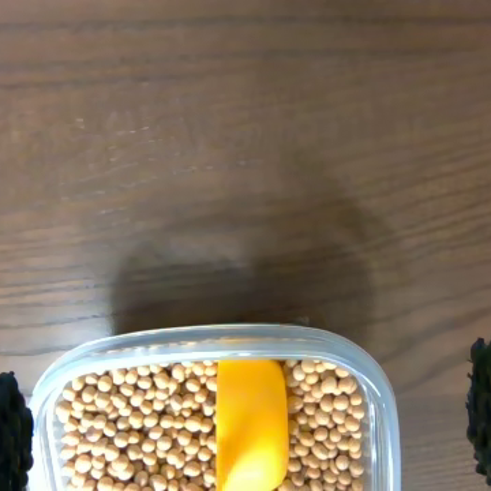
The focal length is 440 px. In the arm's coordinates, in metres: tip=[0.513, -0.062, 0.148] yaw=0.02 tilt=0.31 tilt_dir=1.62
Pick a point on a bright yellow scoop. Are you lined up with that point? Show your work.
Bright yellow scoop: at (253, 396)
Going straight down, the gripper lands at: (236, 273)
Offset right in the picture ≈ 0.008 m
Offset up in the picture ≈ -0.041 m
Picture right, in the arm's axes = (cos(yaw), sin(yaw)) = (cos(0.02), sin(0.02)) = (1.000, 0.020)
Picture up, in the arm's axes = (-sin(yaw), cos(yaw)) = (-0.020, 1.000)
Move = offset right × picture right + offset up × picture up = 0.008 × (1.000, 0.020) + (-0.041) × (-0.020, 1.000) = (0.009, -0.041) m
Goal = tip + move = (0.513, -0.062) + (0.009, -0.041) = (0.522, -0.103) m
Distance to move = √(0.009² + (-0.041)²) = 0.042 m
Lined up (within 0.02 m)? 0.042 ≥ 0.02, so no
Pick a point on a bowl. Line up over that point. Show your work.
Bowl: at (231, 341)
Going straight down, the gripper lands at: (236, 273)
Offset right in the picture ≈ -0.001 m
Offset up in the picture ≈ -0.016 m
Picture right, in the arm's axes = (cos(yaw), sin(yaw)) = (cos(0.02), sin(0.02)) = (1.000, 0.020)
Picture up, in the arm's axes = (-sin(yaw), cos(yaw)) = (-0.020, 1.000)
Move = offset right × picture right + offset up × picture up = -0.001 × (1.000, 0.020) + (-0.016) × (-0.020, 1.000) = (-0.001, -0.016) m
Goal = tip + move = (0.513, -0.062) + (-0.001, -0.016) = (0.512, -0.078) m
Distance to move = √((-0.001)² + (-0.016)²) = 0.016 m
Lined up to begin with (within 0.02 m)? 0.016 < 0.02, so yes
